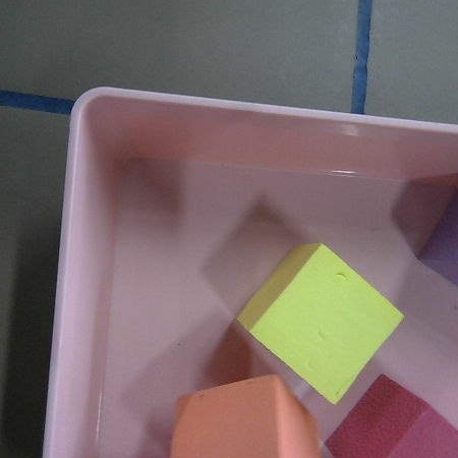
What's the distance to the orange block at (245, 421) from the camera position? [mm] about 228 mm
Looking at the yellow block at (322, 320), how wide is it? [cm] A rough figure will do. about 7 cm
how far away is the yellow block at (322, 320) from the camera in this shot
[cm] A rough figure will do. about 26 cm
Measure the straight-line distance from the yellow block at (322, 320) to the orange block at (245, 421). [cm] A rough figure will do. about 7 cm
